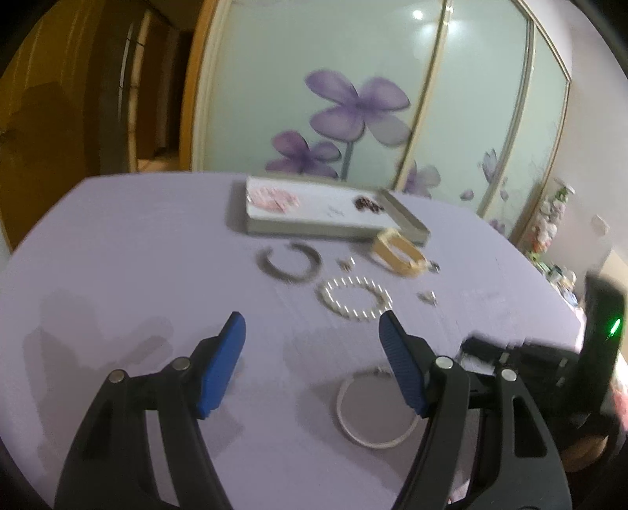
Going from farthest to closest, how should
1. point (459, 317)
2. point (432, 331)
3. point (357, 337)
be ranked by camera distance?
point (459, 317)
point (432, 331)
point (357, 337)

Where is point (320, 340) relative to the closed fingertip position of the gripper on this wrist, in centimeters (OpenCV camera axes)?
(0.6, 3.9, 7.1)

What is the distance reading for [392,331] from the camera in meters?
0.102

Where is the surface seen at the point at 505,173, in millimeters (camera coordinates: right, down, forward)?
(1246, -535, 1122)

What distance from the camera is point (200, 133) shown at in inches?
25.89

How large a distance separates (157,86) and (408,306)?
11.912 ft

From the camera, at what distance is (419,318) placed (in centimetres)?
24.8

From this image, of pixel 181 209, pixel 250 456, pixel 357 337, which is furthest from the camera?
pixel 181 209

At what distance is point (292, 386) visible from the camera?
0.530 feet

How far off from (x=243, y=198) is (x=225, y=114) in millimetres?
486

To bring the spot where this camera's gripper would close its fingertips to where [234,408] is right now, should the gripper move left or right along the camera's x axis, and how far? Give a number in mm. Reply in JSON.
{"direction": "left", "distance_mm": 54}

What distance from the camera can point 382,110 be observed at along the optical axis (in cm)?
77.2

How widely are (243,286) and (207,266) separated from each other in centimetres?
4.9

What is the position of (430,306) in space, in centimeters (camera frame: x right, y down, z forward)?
(14.4, 6.2, 26.7)

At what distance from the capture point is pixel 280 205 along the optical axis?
38.2cm

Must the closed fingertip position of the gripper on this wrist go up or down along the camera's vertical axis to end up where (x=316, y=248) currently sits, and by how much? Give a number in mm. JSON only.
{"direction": "up", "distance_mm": 45}

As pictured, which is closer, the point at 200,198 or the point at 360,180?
the point at 200,198

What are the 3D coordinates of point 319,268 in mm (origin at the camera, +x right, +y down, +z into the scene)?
(7, 14, 279)

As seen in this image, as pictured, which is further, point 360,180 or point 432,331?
point 360,180

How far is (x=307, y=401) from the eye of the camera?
0.153 meters

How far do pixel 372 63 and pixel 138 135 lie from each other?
280.8 cm

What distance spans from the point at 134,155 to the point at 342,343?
3.003 meters

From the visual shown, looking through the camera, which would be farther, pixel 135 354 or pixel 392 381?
pixel 392 381

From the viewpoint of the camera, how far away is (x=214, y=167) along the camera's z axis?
76.3 centimetres

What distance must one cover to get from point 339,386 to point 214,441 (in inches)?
4.06

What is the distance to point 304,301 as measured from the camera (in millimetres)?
236

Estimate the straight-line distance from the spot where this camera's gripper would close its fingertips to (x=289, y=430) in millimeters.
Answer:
86
